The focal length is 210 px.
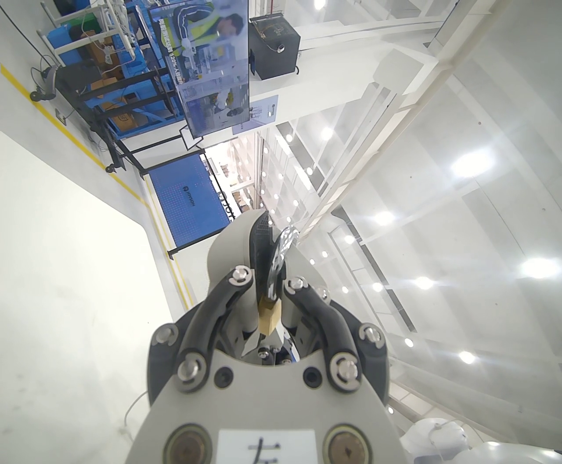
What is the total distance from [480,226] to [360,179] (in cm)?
271.2

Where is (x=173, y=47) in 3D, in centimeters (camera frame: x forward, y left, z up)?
(168.1, 84.5, 156.5)

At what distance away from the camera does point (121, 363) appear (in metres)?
0.352

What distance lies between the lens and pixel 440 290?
182.12 inches

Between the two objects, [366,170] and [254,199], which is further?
[254,199]

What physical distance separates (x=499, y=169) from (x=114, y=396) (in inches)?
227.26

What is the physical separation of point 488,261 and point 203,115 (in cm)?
562.7

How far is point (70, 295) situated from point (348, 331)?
1.350 feet

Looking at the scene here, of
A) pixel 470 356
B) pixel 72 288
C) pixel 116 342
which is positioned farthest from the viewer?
pixel 470 356

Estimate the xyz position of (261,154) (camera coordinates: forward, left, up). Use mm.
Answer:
(6133, 335, 2270)

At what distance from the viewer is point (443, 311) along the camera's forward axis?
4672mm

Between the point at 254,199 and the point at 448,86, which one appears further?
the point at 254,199

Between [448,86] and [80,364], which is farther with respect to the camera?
[448,86]

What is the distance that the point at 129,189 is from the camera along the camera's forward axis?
2.651m

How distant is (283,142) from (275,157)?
0.566 meters

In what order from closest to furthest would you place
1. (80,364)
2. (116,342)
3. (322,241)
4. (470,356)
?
(80,364)
(116,342)
(470,356)
(322,241)

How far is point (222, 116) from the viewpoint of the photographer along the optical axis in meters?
2.564

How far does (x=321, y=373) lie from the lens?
63mm

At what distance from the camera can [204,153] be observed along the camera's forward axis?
11.795ft

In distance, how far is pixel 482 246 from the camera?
3903 mm

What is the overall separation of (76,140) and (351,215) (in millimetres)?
5787

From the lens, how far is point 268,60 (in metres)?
2.873

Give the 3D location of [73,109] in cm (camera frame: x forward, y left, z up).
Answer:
(190.1, 196.4, 120.2)
